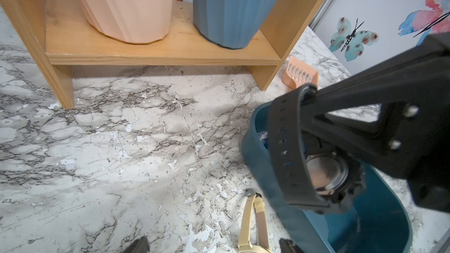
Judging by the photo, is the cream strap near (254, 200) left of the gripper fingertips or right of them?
Right.
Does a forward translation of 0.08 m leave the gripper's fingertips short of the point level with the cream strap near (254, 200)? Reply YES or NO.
YES.
